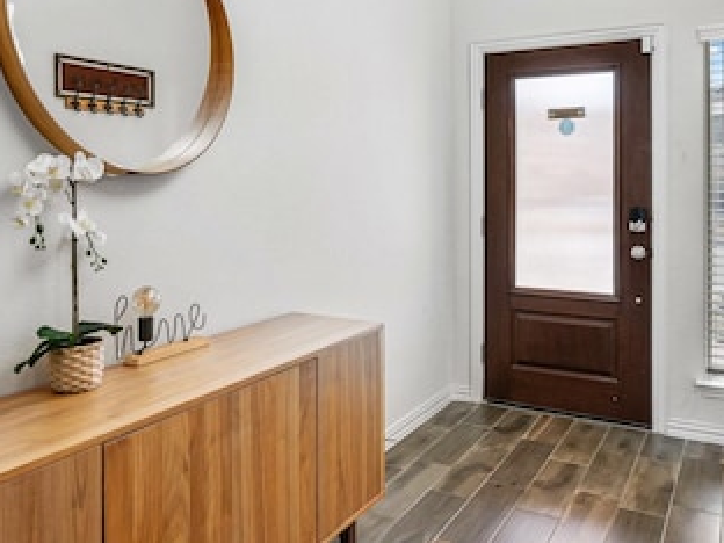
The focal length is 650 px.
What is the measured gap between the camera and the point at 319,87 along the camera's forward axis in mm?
2712

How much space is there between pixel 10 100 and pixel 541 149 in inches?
112

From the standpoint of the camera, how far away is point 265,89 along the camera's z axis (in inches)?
95.5

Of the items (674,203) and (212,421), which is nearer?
(212,421)

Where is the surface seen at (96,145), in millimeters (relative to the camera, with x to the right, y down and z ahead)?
(-738, -358, 1784)

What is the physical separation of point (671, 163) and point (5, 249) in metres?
3.06

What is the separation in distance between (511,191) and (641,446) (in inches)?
58.4

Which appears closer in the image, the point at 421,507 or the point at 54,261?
the point at 54,261

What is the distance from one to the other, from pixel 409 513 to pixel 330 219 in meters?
1.24

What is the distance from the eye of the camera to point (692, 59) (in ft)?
10.5

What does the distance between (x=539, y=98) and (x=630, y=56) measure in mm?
524

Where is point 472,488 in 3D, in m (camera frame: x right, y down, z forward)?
(0.48, 0.92, 2.96)

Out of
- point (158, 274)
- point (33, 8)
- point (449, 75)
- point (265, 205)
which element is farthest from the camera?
point (449, 75)

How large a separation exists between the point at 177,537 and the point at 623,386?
8.86 ft

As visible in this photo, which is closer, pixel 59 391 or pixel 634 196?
pixel 59 391

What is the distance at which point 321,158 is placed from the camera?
2761 millimetres

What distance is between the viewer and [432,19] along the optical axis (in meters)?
3.60

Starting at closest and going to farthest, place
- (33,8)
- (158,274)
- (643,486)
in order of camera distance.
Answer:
(33,8)
(158,274)
(643,486)

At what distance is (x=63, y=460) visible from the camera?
1353mm

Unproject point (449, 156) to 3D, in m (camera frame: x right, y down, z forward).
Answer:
(0.53, -0.71, 3.87)

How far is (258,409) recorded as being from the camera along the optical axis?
186 cm

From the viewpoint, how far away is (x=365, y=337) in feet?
7.60

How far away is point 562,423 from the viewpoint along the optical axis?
12.1 feet
